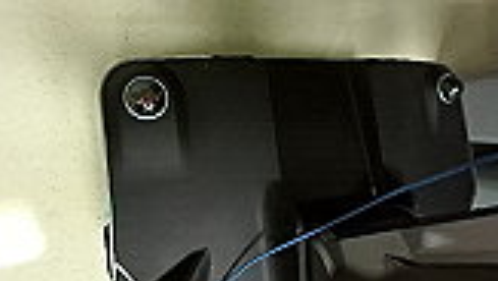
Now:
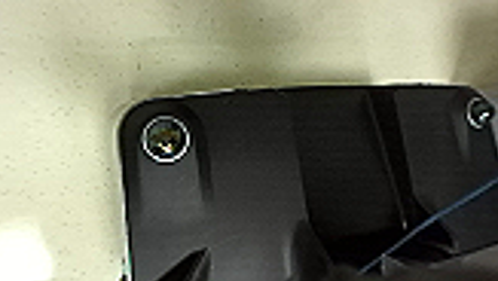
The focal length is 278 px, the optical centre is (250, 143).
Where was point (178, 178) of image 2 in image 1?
[158, 136]
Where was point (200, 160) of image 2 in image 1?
[179, 120]
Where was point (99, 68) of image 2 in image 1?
[86, 37]
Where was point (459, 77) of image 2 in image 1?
[443, 61]
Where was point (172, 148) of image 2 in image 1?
[152, 105]
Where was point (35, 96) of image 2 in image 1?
[22, 62]
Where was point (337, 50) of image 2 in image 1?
[323, 29]
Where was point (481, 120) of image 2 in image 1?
[450, 96]
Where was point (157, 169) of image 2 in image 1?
[137, 126]
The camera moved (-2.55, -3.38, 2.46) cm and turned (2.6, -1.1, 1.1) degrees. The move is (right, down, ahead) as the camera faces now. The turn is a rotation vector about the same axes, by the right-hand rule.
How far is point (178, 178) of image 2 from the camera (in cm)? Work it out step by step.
In image 1: (158, 136)
Lens distortion: small
With the camera's turn undone = (158, 136) rotated by (-2.6, 1.1, -1.1) degrees = (164, 150)
Shift in y = 150 - 178 = -28 px
Pixels from centre = 150 - 143 = 7 px
Depth = (focal length * move down - pixels from centre * move ahead) / shift = (278 * (-3.38) - 7 * 2.46) / (-28) = (-939.64 - 17.22) / (-28) = -956.86 / (-28) = 34.2 cm
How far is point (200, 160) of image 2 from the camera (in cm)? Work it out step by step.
In image 1: (179, 120)
Lens distortion: small
With the camera's turn undone = (179, 120) rotated by (-2.6, 1.1, -1.1) degrees = (185, 134)
Shift in y = 134 - 160 = -26 px
Pixels from centre = 134 - 143 = -9 px
Depth = (focal length * move down - pixels from centre * move ahead) / shift = (278 * (-3.38) - (-9) * 2.46) / (-26) = (-939.64 - (-22.14)) / (-26) = -917.5 / (-26) = 35.3 cm
